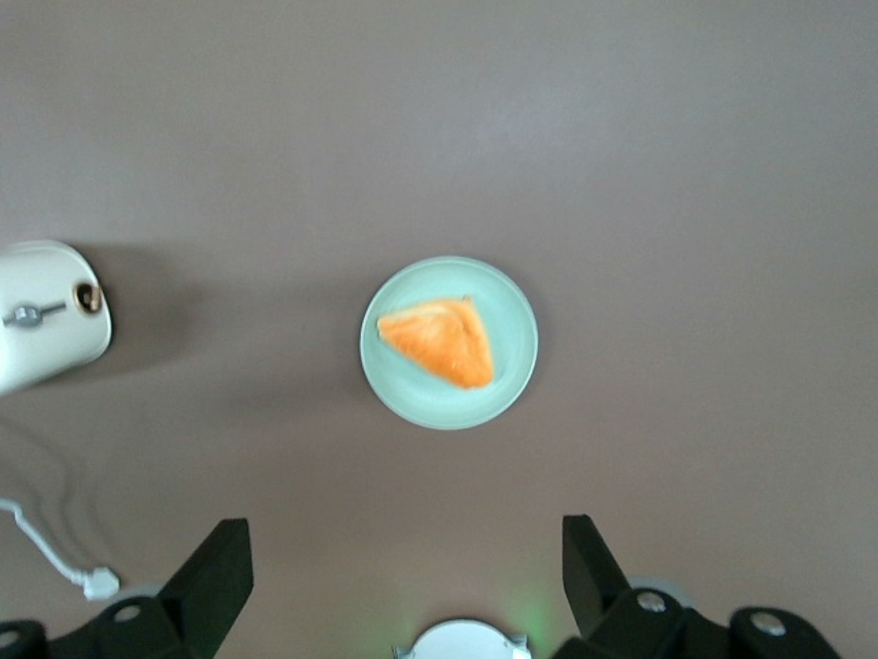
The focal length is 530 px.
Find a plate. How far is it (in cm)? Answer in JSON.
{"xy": [416, 394], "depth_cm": 62.1}
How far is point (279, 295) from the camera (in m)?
0.606
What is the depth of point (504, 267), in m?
0.598
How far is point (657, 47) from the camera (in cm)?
54.1
